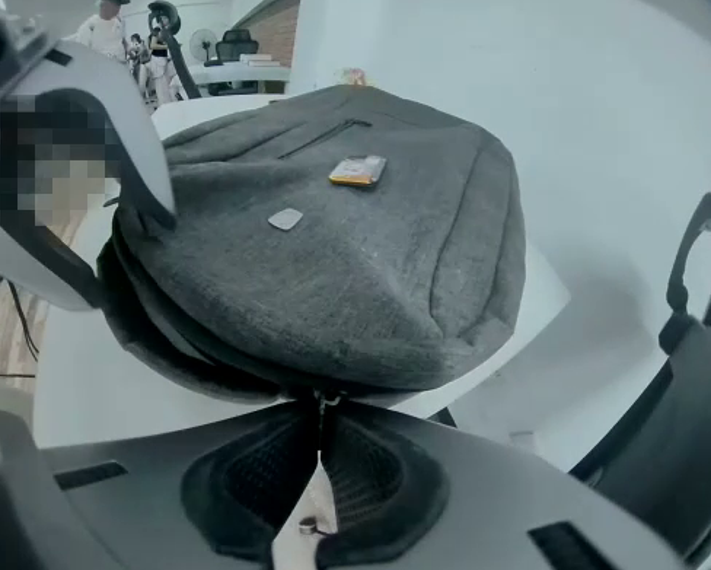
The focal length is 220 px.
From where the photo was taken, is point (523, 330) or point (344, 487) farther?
point (523, 330)

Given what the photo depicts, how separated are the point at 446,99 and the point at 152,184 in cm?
76.2

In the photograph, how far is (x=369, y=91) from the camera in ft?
0.918

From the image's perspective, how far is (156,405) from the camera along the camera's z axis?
84 millimetres

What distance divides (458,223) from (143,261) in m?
0.211

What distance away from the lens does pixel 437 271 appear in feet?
0.453

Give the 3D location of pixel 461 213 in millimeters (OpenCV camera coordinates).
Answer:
(84, -56, 164)

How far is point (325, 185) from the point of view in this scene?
0.545ft

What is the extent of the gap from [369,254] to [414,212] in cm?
5.7

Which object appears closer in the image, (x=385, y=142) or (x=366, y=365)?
(x=366, y=365)

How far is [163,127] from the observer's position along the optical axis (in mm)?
269

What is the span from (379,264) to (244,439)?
0.369 ft

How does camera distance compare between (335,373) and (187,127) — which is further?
(187,127)

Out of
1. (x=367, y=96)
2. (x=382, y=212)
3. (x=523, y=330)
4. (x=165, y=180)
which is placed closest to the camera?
(x=165, y=180)

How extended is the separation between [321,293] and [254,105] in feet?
1.789

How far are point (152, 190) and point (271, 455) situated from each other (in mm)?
123

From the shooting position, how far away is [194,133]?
0.173 meters

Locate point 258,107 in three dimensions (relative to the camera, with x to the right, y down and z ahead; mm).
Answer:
(-206, -406, 389)

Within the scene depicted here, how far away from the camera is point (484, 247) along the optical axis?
0.482 feet

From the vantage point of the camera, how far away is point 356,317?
0.111 meters

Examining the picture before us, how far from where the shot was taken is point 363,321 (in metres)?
0.110

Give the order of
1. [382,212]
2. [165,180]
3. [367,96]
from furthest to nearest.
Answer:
[367,96], [382,212], [165,180]

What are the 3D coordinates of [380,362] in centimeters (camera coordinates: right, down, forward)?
(1.2, 3.6, 9.9)
